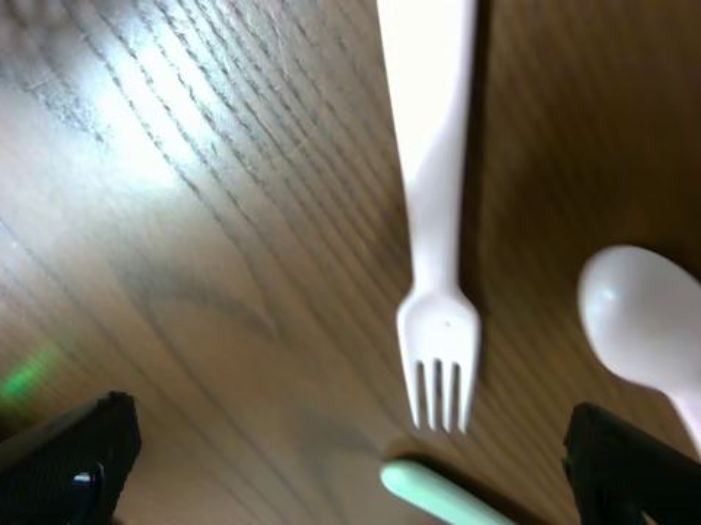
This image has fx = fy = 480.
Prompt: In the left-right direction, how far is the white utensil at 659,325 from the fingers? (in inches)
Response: 3.5 in right

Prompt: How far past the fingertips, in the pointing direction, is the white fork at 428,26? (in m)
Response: 0.052 m

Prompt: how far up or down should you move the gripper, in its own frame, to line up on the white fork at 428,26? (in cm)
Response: 7.5 cm up

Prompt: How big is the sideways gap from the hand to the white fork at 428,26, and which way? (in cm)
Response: 1.9 cm right

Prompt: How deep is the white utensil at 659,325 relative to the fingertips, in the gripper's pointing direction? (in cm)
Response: 4.5 cm

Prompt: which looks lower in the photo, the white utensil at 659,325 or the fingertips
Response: the fingertips

